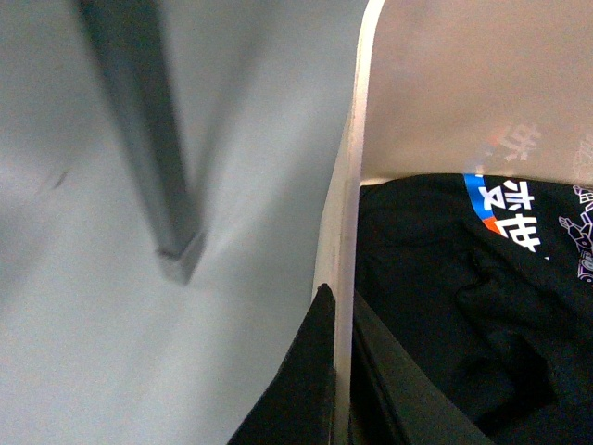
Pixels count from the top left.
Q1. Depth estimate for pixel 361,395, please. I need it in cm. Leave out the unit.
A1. 7.1

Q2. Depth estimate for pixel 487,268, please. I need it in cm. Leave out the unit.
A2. 26.0

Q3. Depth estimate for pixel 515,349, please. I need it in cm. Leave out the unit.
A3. 24.0

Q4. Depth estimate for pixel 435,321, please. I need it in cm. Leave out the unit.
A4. 25.2

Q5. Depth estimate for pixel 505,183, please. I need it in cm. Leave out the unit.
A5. 26.9

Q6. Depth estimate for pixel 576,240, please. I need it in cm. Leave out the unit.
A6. 26.0

